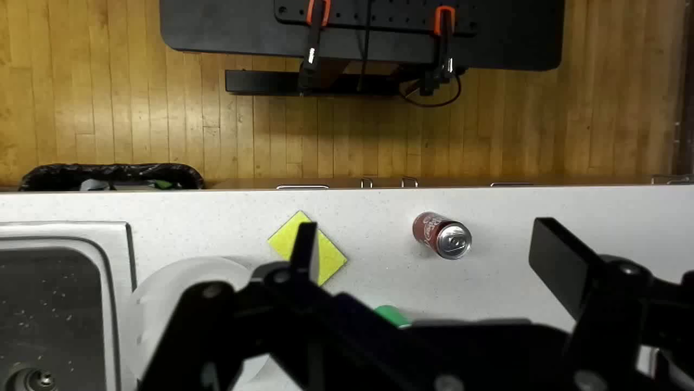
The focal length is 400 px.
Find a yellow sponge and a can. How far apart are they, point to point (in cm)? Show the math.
Yellow sponge: pixel (331, 258), depth ≈ 63.4 cm
Can: pixel (444, 235), depth ≈ 56.2 cm
Gap in the image plane ≈ 16.9 cm
Depth gap = 63.4 − 56.2 = 7.2 cm
Total distance = √(gap in the image plane² + depth gap²) = √(16.9² + 7.2²) = 18.4 cm
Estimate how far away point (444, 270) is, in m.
0.691
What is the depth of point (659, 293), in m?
0.112
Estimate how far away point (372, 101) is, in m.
1.493
